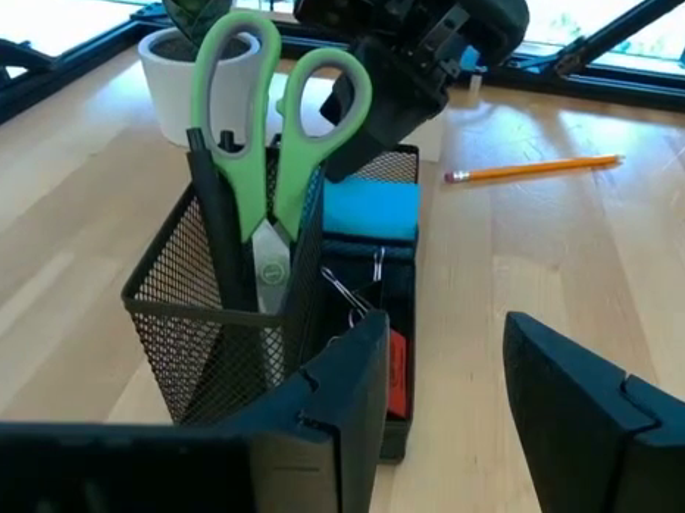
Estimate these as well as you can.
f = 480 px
### What distance along the pointing axis separates the jaws from the orange pencil at (591, 160)? Round it.
0.36 m forward.

### How much left-right adjustment before the fingers are lined up with the orange pencil at (591, 160)? Round it.
Approximately 0.18 m to the right.

### If the hand keeps moving straight where it points, how far until the fingertips are level with the green-handled scissors at (305, 150)? Round it.
That'd be 0.10 m.

